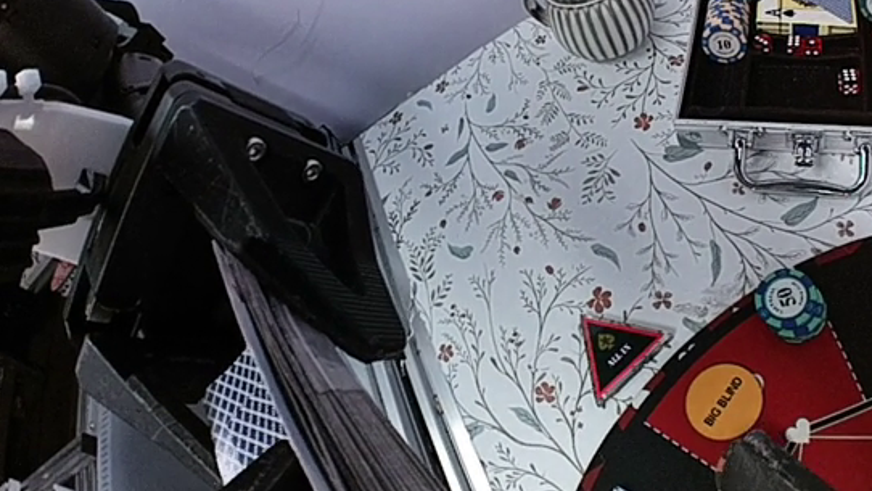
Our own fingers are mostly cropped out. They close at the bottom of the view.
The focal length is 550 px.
1. How should I move — left/right, up/down — so the gripper aims at the striped mug? A rough figure will do.
For the TCP to aim directly at the striped mug, the required in-plane correction is 7 cm to the right and 4 cm up.
2. Measured only along the gripper's pointing direction, how far away from the fingertips is the striped mug? A rough figure will do.
The axial distance from the jaws to the striped mug is 41 cm.
3. left or right of the gripper, the triangular all-in marker?
Relative to the end effector, the triangular all-in marker falls on the right.
4. How far in the gripper's pointing direction does the triangular all-in marker lie beyond the fingertips? A rough figure will do.
The gripper's remaining advance to be level with the triangular all-in marker is 21 cm.
